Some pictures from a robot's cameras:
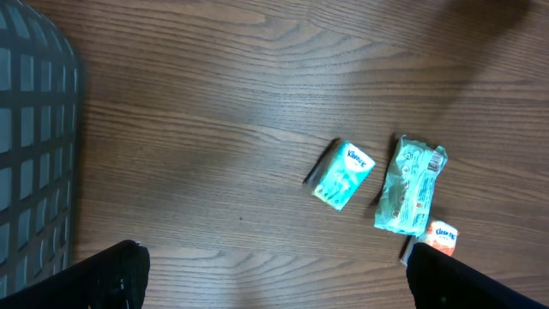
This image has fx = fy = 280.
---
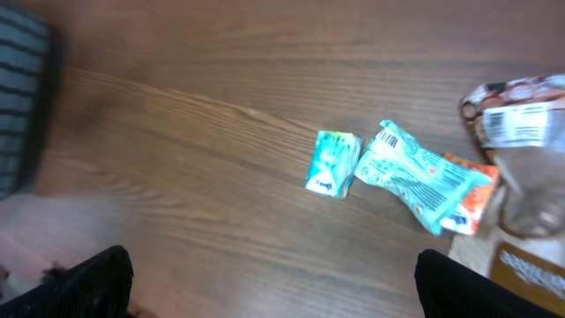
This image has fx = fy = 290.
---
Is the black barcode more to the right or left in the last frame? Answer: right
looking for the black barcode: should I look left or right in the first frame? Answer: right
